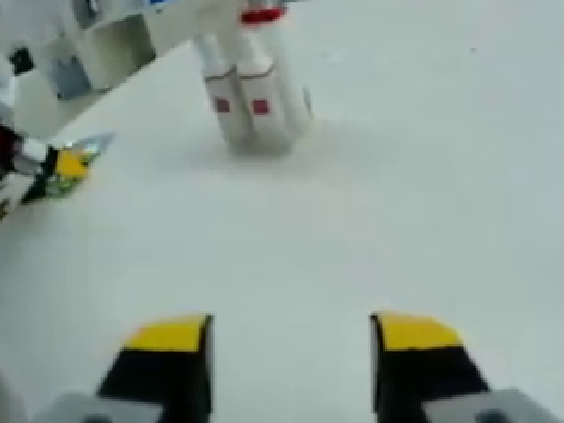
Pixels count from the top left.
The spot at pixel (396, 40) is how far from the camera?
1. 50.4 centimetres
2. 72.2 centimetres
1
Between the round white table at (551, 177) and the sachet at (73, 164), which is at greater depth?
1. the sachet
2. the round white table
1
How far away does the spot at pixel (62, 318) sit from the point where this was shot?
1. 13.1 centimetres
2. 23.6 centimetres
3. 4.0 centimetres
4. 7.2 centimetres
2
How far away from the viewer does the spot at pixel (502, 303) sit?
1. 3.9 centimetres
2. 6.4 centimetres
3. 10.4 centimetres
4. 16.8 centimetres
4
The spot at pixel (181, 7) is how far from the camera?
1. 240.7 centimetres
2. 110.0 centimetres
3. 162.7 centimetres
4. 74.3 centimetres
1
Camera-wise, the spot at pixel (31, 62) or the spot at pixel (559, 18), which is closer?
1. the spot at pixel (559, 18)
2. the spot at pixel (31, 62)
1
